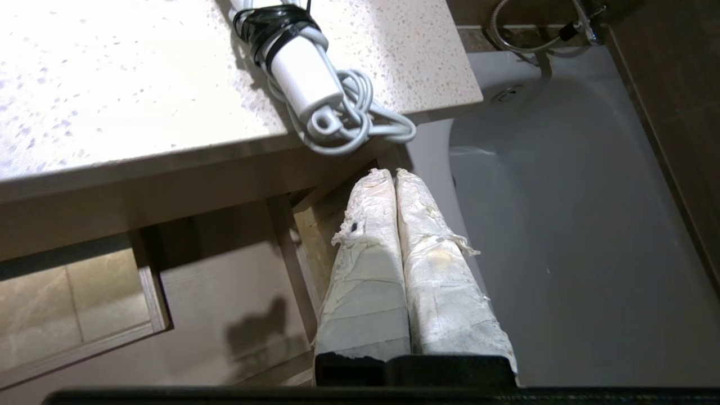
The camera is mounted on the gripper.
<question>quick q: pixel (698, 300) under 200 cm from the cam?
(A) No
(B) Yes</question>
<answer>(B) Yes</answer>
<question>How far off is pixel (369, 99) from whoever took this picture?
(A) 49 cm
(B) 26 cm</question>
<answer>(B) 26 cm</answer>
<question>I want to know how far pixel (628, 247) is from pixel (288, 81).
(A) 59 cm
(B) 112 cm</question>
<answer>(B) 112 cm</answer>
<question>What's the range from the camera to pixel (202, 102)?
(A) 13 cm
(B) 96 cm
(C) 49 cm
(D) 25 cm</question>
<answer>(D) 25 cm</answer>
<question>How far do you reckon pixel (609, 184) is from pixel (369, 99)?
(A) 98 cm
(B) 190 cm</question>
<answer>(A) 98 cm</answer>
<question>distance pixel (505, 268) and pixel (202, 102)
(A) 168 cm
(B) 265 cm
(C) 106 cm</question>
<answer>(C) 106 cm</answer>
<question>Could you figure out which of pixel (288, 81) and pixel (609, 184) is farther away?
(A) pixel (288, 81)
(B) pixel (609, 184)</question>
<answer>(B) pixel (609, 184)</answer>
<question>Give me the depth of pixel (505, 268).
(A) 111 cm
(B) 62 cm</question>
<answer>(A) 111 cm</answer>
